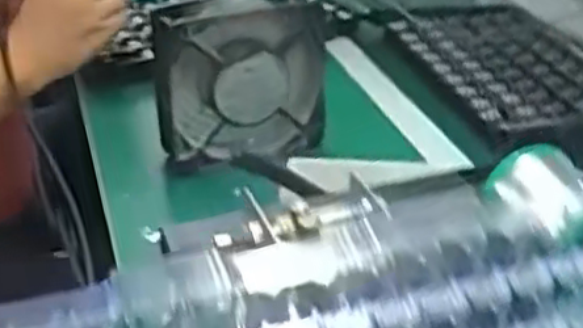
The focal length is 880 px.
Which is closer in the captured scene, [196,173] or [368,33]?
[196,173]

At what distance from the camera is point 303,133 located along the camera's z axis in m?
0.862

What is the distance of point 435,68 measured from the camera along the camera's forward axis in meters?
1.001

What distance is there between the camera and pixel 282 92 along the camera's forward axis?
82.8cm

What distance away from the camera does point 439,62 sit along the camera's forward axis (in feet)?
3.458

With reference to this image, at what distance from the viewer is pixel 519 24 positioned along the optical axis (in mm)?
1072

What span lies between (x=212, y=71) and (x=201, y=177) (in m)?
0.109

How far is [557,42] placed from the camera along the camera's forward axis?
1.039 metres

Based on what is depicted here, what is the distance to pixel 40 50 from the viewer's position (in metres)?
0.859

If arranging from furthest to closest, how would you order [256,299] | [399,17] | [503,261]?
[399,17] → [503,261] → [256,299]

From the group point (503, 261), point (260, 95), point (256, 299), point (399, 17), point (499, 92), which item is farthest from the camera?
point (399, 17)

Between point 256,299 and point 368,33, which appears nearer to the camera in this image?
point 256,299

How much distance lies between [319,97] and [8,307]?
56.5 centimetres

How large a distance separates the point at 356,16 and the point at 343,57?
56mm

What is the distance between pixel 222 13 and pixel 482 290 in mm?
474

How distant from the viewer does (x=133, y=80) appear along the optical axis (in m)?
1.003

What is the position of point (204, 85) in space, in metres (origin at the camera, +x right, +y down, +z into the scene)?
(-0.077, -0.070, 0.790)

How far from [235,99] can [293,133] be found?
7.5cm

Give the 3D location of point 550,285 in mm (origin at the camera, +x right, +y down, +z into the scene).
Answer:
(110, 52, 369)

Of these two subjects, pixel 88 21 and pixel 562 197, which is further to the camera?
pixel 88 21

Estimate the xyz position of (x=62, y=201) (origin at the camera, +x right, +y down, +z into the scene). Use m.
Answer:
(-0.211, 0.034, 0.842)

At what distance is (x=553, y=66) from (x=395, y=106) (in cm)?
21.8

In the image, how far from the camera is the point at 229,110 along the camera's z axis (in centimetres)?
81.6
